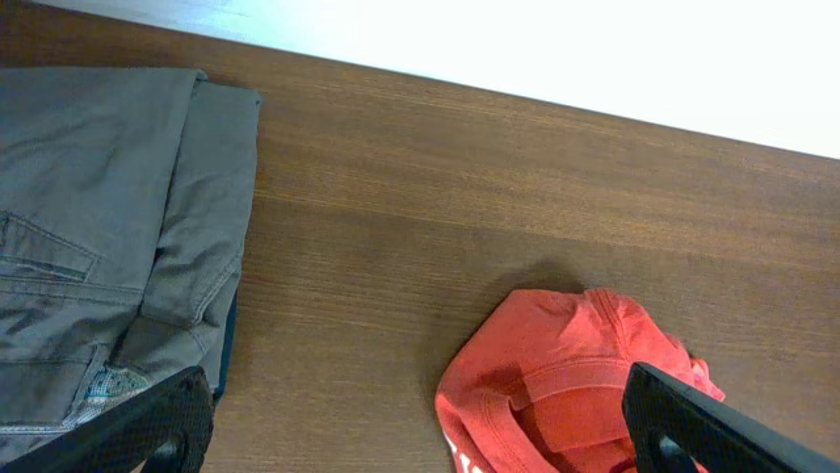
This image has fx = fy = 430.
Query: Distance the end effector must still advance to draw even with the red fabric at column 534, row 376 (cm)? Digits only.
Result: 18.4
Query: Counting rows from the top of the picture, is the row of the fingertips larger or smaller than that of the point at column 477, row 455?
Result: Smaller
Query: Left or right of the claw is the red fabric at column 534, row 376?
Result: right
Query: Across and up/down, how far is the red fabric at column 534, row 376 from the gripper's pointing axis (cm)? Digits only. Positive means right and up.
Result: 9.0, -17.5
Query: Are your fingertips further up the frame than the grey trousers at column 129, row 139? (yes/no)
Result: No
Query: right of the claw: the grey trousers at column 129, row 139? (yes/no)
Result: No
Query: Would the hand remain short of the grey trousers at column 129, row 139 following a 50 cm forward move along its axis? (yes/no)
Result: No
